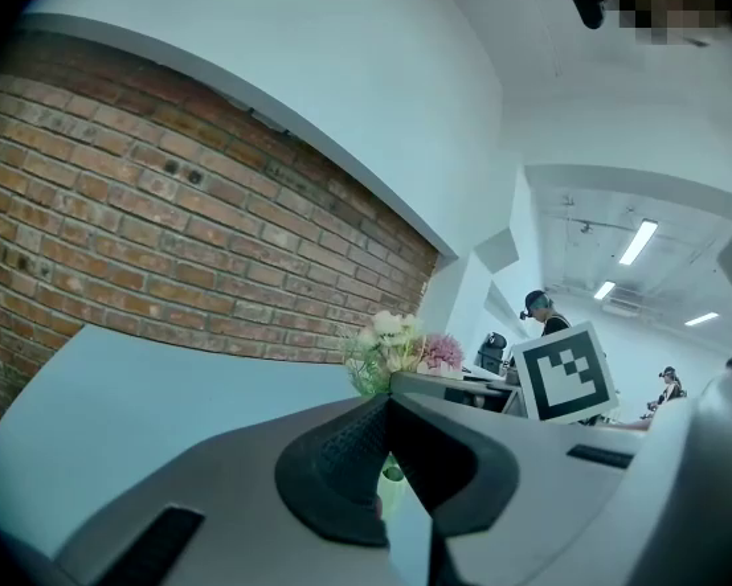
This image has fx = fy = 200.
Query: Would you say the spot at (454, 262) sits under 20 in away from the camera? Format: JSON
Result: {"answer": false}
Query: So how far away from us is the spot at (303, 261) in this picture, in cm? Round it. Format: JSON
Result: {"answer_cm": 63}
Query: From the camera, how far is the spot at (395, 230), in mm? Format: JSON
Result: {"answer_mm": 842}
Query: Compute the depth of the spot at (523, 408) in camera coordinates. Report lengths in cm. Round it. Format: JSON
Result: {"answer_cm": 10}
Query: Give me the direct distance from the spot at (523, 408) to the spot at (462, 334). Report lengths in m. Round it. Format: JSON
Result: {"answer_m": 1.07}
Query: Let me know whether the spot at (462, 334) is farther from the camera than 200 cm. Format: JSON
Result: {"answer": false}
